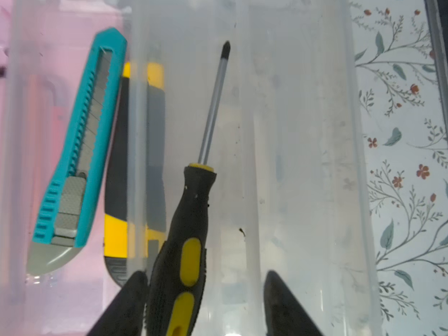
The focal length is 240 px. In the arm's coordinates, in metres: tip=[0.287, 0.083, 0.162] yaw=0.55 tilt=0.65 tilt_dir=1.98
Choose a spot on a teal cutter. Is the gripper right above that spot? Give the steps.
Teal cutter: at (82, 138)
Spot straight below the gripper: (198, 268)
Gap right in the picture ≈ -0.075 m
Gap up in the picture ≈ 0.067 m
Picture right, in the arm's axes = (cos(yaw), sin(yaw)) = (cos(0.55), sin(0.55)) = (0.853, 0.523)
Picture up, in the arm's axes = (-sin(yaw), cos(yaw)) = (-0.523, 0.853)
Move = gap right × picture right + gap up × picture up = -0.075 × (0.853, 0.523) + 0.067 × (-0.523, 0.853) = (-0.099, 0.018) m
Goal = tip + move = (0.287, 0.083) + (-0.099, 0.018) = (0.188, 0.101) m
Length of the move = √((-0.099)² + 0.018²) = 0.101 m
Lined up (within 0.02 m)? 0.101 ≥ 0.02, so no
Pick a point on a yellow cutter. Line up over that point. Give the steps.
Yellow cutter: at (118, 161)
Spot straight below the gripper: (198, 268)
Gap right in the picture ≈ -0.049 m
Gap up in the picture ≈ 0.052 m
Picture right, in the arm's axes = (cos(yaw), sin(yaw)) = (cos(0.55), sin(0.55)) = (0.853, 0.523)
Picture up, in the arm's axes = (-sin(yaw), cos(yaw)) = (-0.523, 0.853)
Move = gap right × picture right + gap up × picture up = -0.049 × (0.853, 0.523) + 0.052 × (-0.523, 0.853) = (-0.069, 0.019) m
Goal = tip + move = (0.287, 0.083) + (-0.069, 0.019) = (0.218, 0.102) m
Length of the move = √((-0.069)² + 0.019²) = 0.072 m
Lined up before the move (within 0.02 m)? 0.072 ≥ 0.02, so no
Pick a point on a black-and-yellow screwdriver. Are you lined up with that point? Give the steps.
Black-and-yellow screwdriver: at (191, 232)
Spot straight below the gripper: (198, 268)
Gap right in the picture ≈ -0.004 m
Gap up in the picture ≈ 0.015 m
Picture right, in the arm's axes = (cos(yaw), sin(yaw)) = (cos(0.55), sin(0.55)) = (0.853, 0.523)
Picture up, in the arm's axes = (-sin(yaw), cos(yaw)) = (-0.523, 0.853)
Move = gap right × picture right + gap up × picture up = -0.004 × (0.853, 0.523) + 0.015 × (-0.523, 0.853) = (-0.011, 0.011) m
Goal = tip + move = (0.287, 0.083) + (-0.011, 0.011) = (0.276, 0.094) m
Length of the move = √((-0.011)² + 0.011²) = 0.016 m
Lined up (within 0.02 m)? 0.016 < 0.02, so yes
